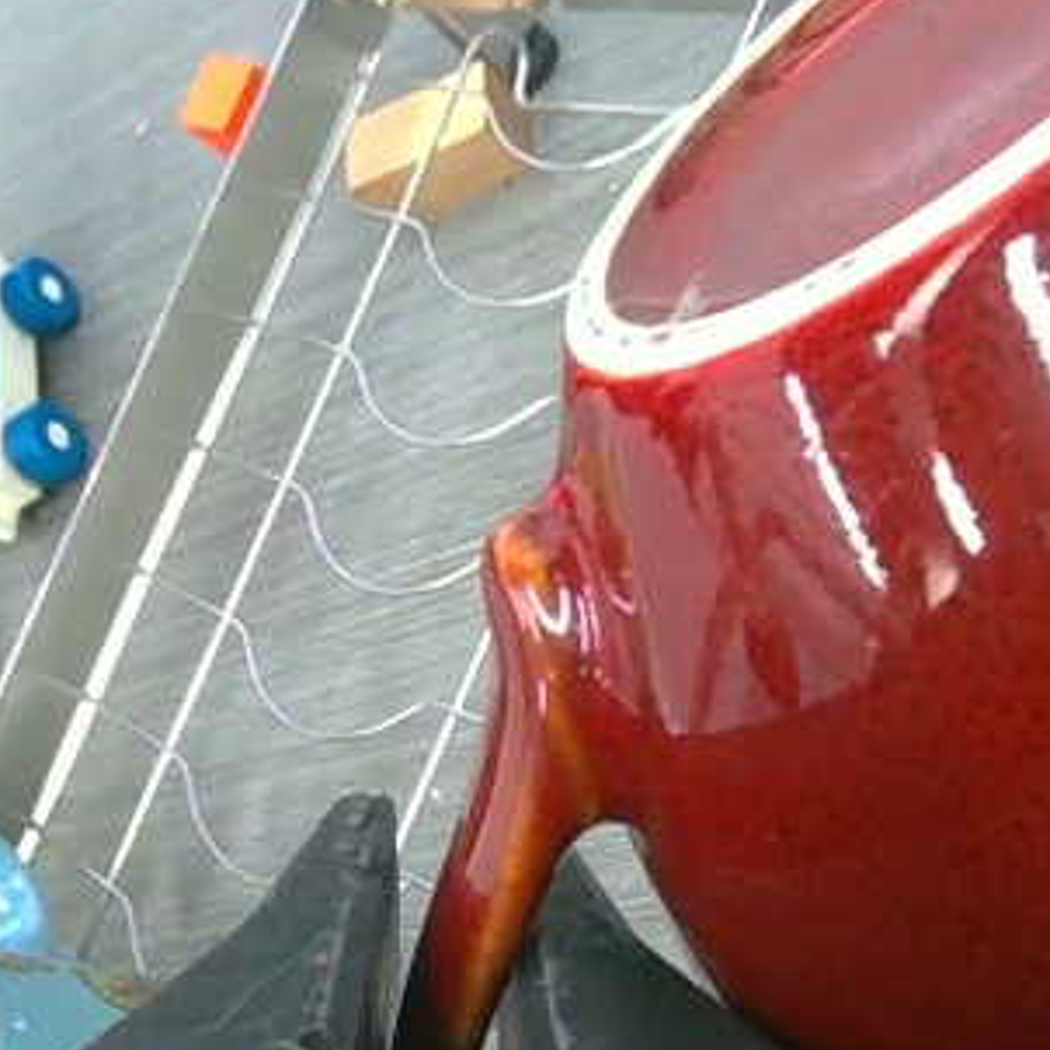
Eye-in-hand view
the wooden block located at 457,123 longest visible dimension ... 58 mm.
distance camera to the wooden block located at 457,123 ... 433 mm.
the wooden block located at 457,123 measured width ... 35 mm.
